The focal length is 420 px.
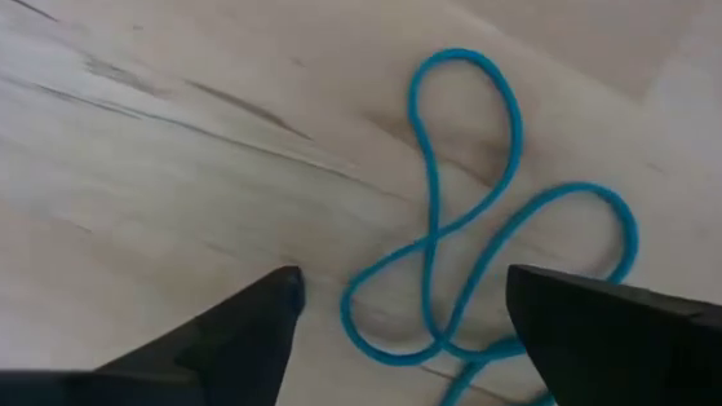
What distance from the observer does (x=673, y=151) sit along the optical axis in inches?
4.34

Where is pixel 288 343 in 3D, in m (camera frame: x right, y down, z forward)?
(-0.017, 0.032, 0.096)

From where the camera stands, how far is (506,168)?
0.108 meters

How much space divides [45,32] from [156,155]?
0.120 feet

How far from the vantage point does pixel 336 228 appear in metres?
0.108

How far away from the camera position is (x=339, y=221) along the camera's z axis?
0.108 meters

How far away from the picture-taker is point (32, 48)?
97 millimetres

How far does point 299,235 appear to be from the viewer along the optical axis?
0.354 ft

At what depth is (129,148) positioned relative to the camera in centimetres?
10.2

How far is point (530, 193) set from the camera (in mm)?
110

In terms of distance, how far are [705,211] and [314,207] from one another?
4.20 inches

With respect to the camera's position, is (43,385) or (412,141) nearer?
(43,385)

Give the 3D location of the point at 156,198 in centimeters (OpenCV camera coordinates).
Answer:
(-5.1, -0.1, 10.4)

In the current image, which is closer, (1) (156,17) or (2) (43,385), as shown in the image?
(2) (43,385)

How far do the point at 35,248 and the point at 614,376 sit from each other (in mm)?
129

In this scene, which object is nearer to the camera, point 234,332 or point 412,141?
point 234,332

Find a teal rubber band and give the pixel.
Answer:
[461, 221]

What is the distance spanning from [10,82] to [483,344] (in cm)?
13.6
